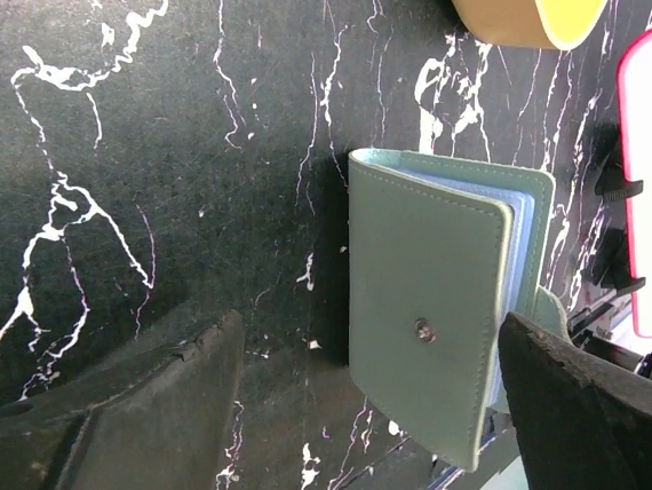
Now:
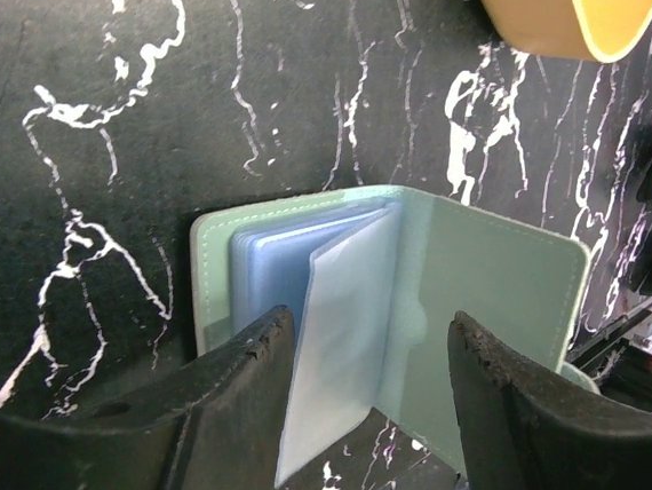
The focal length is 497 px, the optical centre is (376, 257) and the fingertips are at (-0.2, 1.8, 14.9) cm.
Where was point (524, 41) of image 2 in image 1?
[486, 31]
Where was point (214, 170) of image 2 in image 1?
[196, 140]
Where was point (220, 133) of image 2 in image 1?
[202, 104]
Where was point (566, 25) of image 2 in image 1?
[524, 13]
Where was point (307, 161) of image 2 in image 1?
[284, 137]
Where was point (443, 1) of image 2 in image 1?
out of view
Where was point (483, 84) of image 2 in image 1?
[449, 72]
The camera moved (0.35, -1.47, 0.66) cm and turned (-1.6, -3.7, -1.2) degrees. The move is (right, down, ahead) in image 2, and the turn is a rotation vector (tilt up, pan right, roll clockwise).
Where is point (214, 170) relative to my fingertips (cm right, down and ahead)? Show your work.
In image 1: (196, 140)
Lens distortion: small
Corrected for the turn = (196, 140) rotated by (1.6, 3.7, 1.2) degrees = (233, 124)
Shift in y = 124 − 170 = -46 px
Pixels from centre = 124 − 257 = -133 px
Depth = (focal length × move down − pixels from centre × move ahead) / shift = (497 × (-1.47) − (-133) × 0.66) / (-46) = (-730.59 − (-87.78)) / (-46) = -642.81 / (-46) = 14.0 cm
Right of the camera = (x − centre x) × depth / focal length = (214 − 376) × 14.0 / 497 = -4.6 cm
Down from the camera = (y − centre y) × depth / focal length = (170 − 257) × 14.0 / 497 = -2.5 cm
From the fingertips = (right, down, depth) − fingertips = (-4.6, -2.5, 14.0) − (-0.2, 1.8, 14.9) = (-4.4, -4.3, -0.9) cm
Between the fingers? no
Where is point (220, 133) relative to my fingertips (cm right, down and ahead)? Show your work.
In image 1: (202, 104)
Lens distortion: small
Corrected for the turn = (202, 104) rotated by (1.6, 3.7, 1.2) degrees = (239, 89)
Shift in y = 89 − 133 = -44 px
Pixels from centre = 89 − 257 = -168 px
Depth = (focal length × move down − pixels from centre × move ahead) / shift = (497 × (-1.47) − (-168) × 0.66) / (-44) = (-730.59 − (-110.88)) / (-44) = -619.71 / (-44) = 14.1 cm
Right of the camera = (x − centre x) × depth / focal length = (220 − 376) × 14.1 / 497 = -4.4 cm
Down from the camera = (y − centre y) × depth / focal length = (133 − 257) × 14.1 / 497 = -3.5 cm
From the fingertips = (right, down, depth) − fingertips = (-4.4, -3.5, 14.1) − (-0.2, 1.8, 14.9) = (-4.2, -5.3, -0.8) cm
Between the fingers? no
